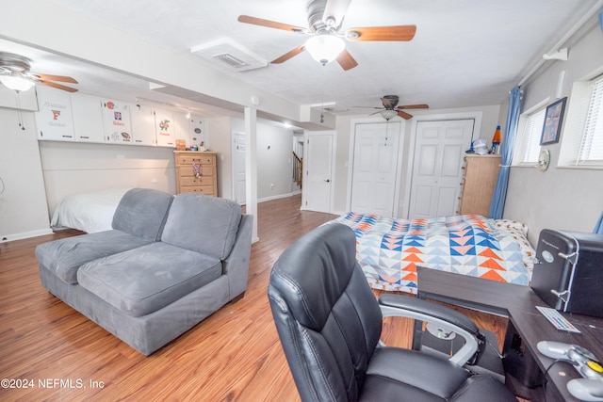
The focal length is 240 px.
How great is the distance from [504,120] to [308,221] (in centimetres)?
372

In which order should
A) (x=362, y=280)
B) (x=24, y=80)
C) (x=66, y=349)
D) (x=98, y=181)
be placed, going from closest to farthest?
(x=362, y=280) < (x=66, y=349) < (x=24, y=80) < (x=98, y=181)

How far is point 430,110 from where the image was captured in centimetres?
468

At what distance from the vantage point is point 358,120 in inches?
211

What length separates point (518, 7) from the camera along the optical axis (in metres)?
1.61

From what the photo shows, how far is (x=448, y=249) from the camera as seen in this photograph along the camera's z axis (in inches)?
89.0

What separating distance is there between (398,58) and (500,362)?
2.59 m

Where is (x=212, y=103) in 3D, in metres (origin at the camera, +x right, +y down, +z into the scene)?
(-1.18, -1.30, 3.25)

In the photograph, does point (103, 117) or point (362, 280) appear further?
point (103, 117)

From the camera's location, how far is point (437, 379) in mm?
957

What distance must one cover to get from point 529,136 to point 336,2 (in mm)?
2901

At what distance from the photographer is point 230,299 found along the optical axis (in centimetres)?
216

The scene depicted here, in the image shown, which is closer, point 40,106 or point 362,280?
point 362,280

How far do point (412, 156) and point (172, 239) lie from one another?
4523mm

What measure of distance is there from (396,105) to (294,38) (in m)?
2.43

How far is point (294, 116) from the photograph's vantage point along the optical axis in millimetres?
4473

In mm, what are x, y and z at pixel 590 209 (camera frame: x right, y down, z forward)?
(1791, 53, 1515)

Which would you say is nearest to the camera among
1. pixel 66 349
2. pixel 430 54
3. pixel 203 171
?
pixel 66 349

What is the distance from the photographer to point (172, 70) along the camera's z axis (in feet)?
8.13

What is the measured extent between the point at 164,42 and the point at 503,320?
12.8 ft

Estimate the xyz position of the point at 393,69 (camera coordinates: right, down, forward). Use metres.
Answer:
(1.02, -1.47, 2.72)

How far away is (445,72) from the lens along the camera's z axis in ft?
9.17

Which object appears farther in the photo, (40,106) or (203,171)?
(203,171)
